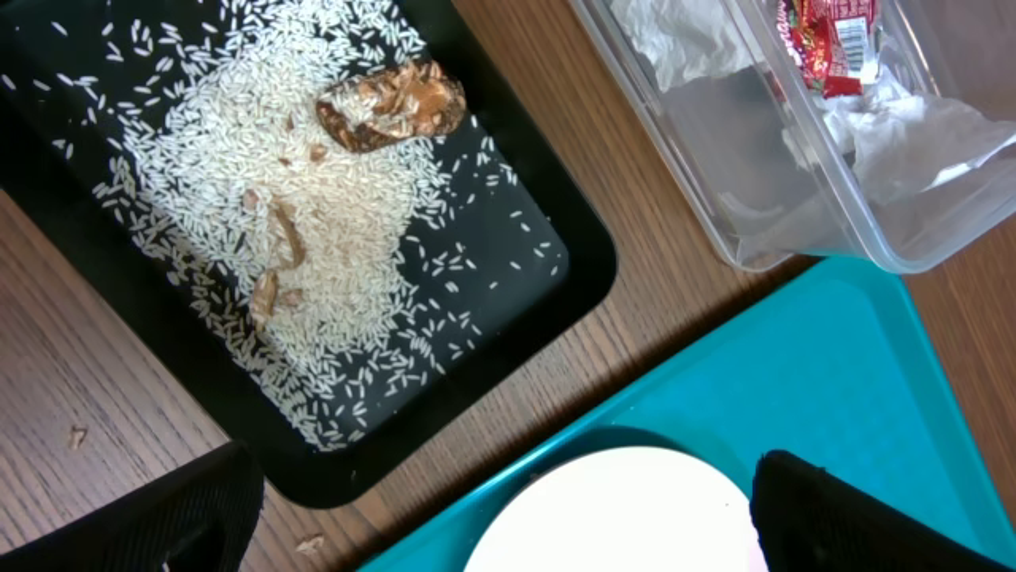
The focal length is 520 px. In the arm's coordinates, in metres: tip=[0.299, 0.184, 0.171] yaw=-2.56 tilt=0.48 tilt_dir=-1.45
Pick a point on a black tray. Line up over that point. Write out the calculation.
Black tray: pixel (323, 479)
Going straight down, the gripper lands at: (431, 342)
Offset right in the image ~ -0.051 m
Offset up in the image ~ -0.062 m
Image right, in the arm's axes = (cos(yaw), sin(yaw)) = (cos(-2.56), sin(-2.56)) = (-0.836, -0.549)
Image up, in the arm's axes = (-sin(yaw), cos(yaw)) = (0.549, -0.836)
Move = offset right * image right + offset up * image up = -0.051 * (-0.836, -0.549) + (-0.062) * (0.549, -0.836) = (0.009, 0.080) m
New position = tip + move = (0.299, 0.184) + (0.009, 0.080) = (0.308, 0.264) m
Distance to move = sqrt(0.009**2 + 0.080**2) = 0.081 m
Lined up before moving (within 0.02 m)? 0.081 >= 0.02, so no
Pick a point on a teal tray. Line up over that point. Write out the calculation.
Teal tray: pixel (813, 380)
Going straight down, the gripper lands at: (431, 342)
Offset right in the image ~ 0.235 m
Offset up in the image ~ -0.027 m
Image right, in the arm's axes = (cos(yaw), sin(yaw)) = (cos(-2.56), sin(-2.56)) = (-0.836, -0.549)
Image up, in the arm's axes = (-sin(yaw), cos(yaw)) = (0.549, -0.836)
Move = offset right * image right + offset up * image up = 0.235 * (-0.836, -0.549) + (-0.027) * (0.549, -0.836) = (-0.211, -0.106) m
New position = tip + move = (0.299, 0.184) + (-0.211, -0.106) = (0.088, 0.078) m
Distance to move = sqrt((-0.211)**2 + (-0.106)**2) = 0.236 m
Lined up before moving (within 0.02 m)? 0.236 >= 0.02, so no
